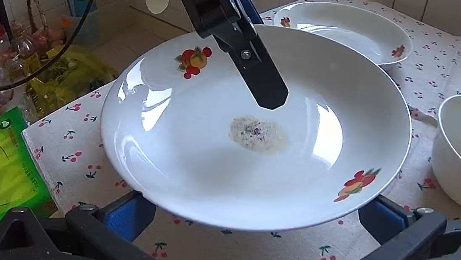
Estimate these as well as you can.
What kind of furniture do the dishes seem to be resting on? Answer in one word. Table
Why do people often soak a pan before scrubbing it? Soaking softens dried-on food so it comes off more easily.
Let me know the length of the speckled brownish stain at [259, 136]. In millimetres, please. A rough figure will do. 34 mm
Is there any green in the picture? Yes, on the left side.
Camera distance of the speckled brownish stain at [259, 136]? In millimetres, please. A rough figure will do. 175 mm
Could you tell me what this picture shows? A robot gripper is over a white oval plate with fruit decorations and a speckled dirty patch, on a cloth with a small cherry-like print.
